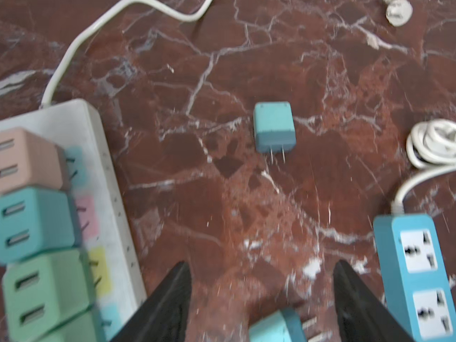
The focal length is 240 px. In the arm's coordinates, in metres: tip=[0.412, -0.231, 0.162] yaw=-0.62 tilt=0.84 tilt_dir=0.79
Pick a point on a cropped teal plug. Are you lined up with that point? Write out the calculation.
Cropped teal plug: at (269, 332)
Going straight down, the gripper lands at: (235, 249)
Error right in the image: about 0.029 m
Error up in the image: about -0.059 m
Image right, in the arm's axes = (cos(yaw), sin(yaw)) = (cos(-0.62), sin(-0.62)) = (0.814, -0.581)
Image up, in the arm's axes = (-sin(yaw), cos(yaw)) = (0.581, 0.814)
Move = error right * image right + error up * image up = 0.029 * (0.814, -0.581) + (-0.059) * (0.581, 0.814) = (-0.011, -0.065) m
Goal = tip + move = (0.412, -0.231) + (-0.011, -0.065) = (0.401, -0.296) m
Distance to move = sqrt((-0.011)^2 + (-0.065)^2) = 0.066 m
Lined up (within 0.02 m)? 0.066 >= 0.02, so no
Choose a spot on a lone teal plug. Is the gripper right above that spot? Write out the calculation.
Lone teal plug: at (272, 127)
Going straight down, the gripper lands at: (235, 249)
Error right in the image: about 0.033 m
Error up in the image: about 0.111 m
Image right, in the arm's axes = (cos(yaw), sin(yaw)) = (cos(-0.62), sin(-0.62)) = (0.814, -0.581)
Image up, in the arm's axes = (-sin(yaw), cos(yaw)) = (0.581, 0.814)
Move = error right * image right + error up * image up = 0.033 * (0.814, -0.581) + 0.111 * (0.581, 0.814) = (0.091, 0.071) m
Goal = tip + move = (0.412, -0.231) + (0.091, 0.071) = (0.503, -0.160) m
Distance to move = sqrt(0.091^2 + 0.071^2) = 0.115 m
Lined up (within 0.02 m)? 0.115 >= 0.02, so no
